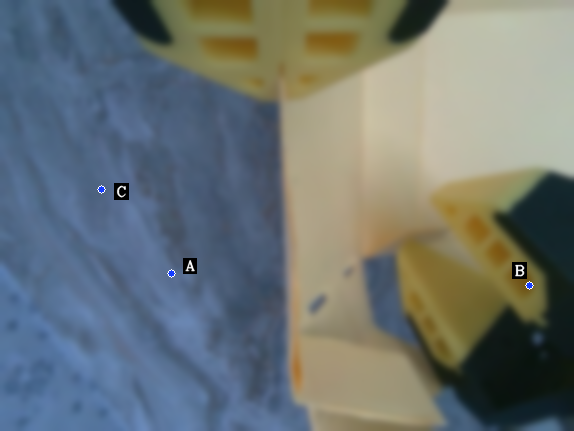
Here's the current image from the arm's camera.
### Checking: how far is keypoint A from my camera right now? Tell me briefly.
Close to 328 mm.

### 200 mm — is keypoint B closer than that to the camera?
yes

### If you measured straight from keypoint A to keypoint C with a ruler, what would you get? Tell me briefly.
I get 100 mm.

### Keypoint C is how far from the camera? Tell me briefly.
320 mm.

